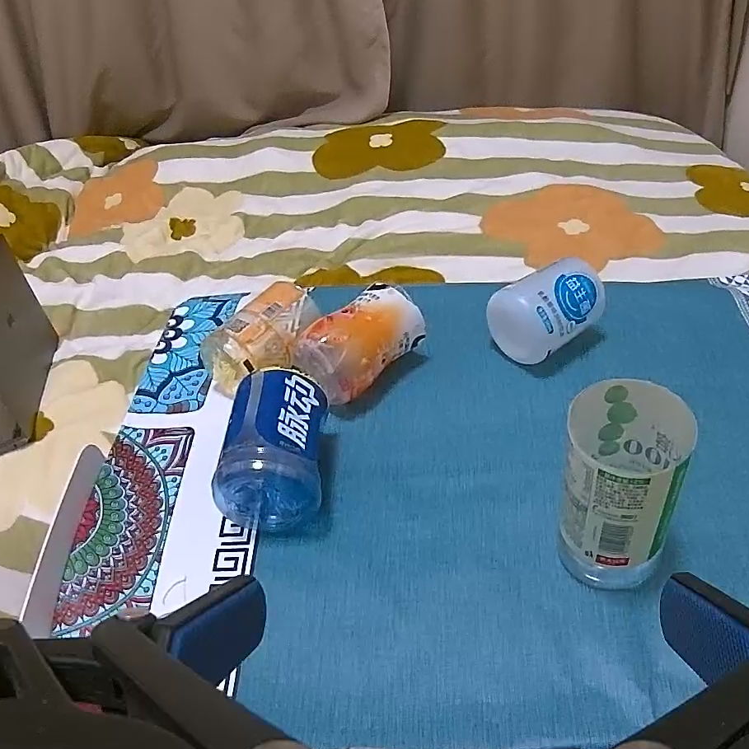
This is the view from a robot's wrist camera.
Does the translucent plastic cup at [632, 435] stretch wider than 5 inches? Answer yes or no.
Answer: no
The translucent plastic cup at [632, 435] or the floral striped blanket at [119, 231]: which one is nearer the camera?
Answer: the translucent plastic cup
